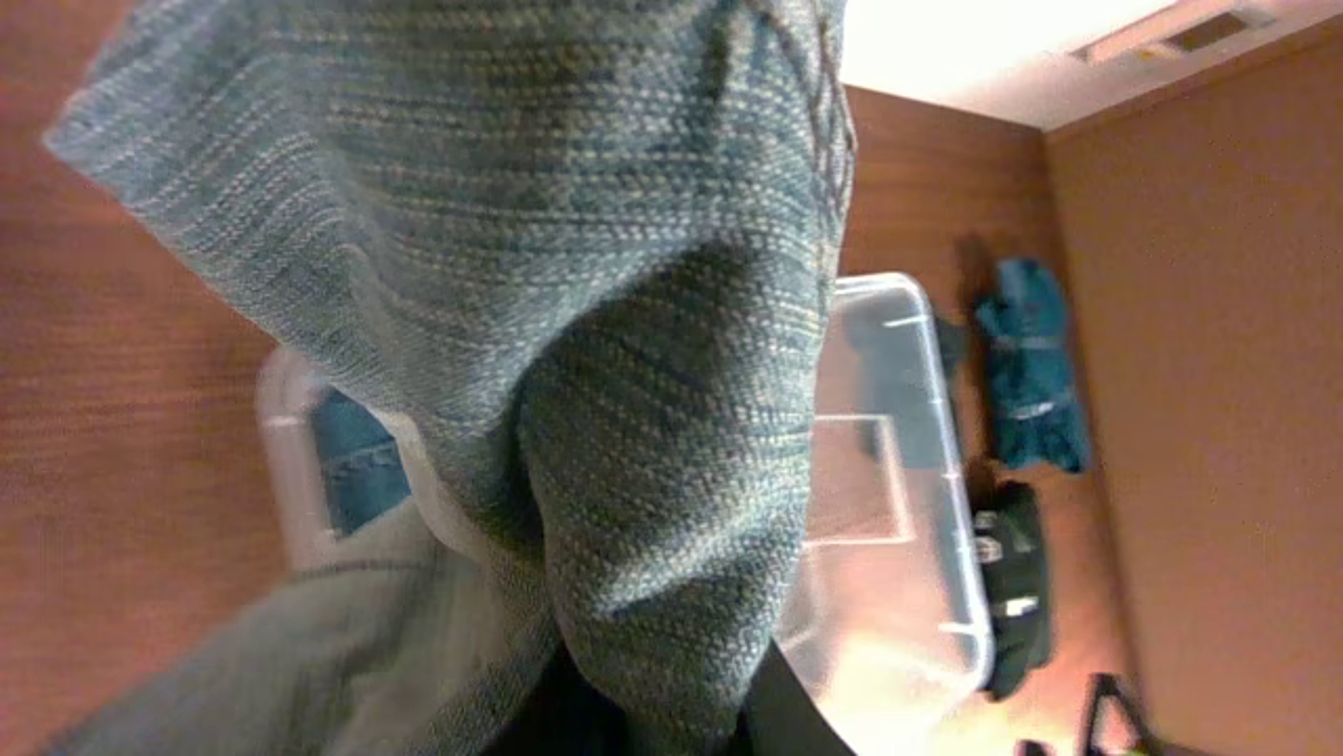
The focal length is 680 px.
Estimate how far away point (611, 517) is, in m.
0.073
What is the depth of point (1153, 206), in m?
0.849
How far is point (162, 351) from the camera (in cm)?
32.1
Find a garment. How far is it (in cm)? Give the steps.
Location: (1022, 313)
Opposite edges: (1016, 258), (1043, 460)
Apparent size = √((1043 - 1016)² + (460 - 258)²) = 204 px
Real size ≈ 21.9 cm
Depth = focal length · real size / apparent size = 680 · 21.9 / 204 = 73.0 cm
